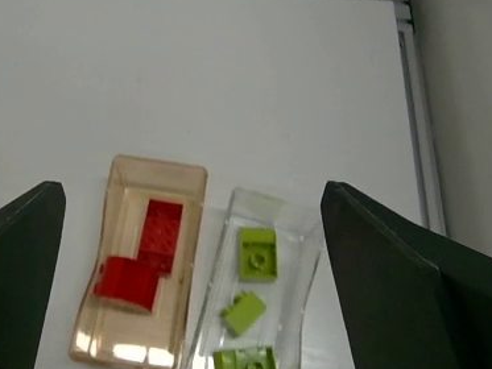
In this picture, the small red plastic brick seen at (x=161, y=227) is left of the gripper or right?
Options: left | right
-> left
How far are the pincers' tips from the lime-green lego seen at (x=259, y=241)?
Options: 0.170 m | 0.317 m | 0.091 m
-> 0.317 m
depth from camera for the small red plastic brick seen at (x=161, y=227)
Options: 0.306 m | 0.675 m | 0.206 m | 0.454 m
-> 0.454 m
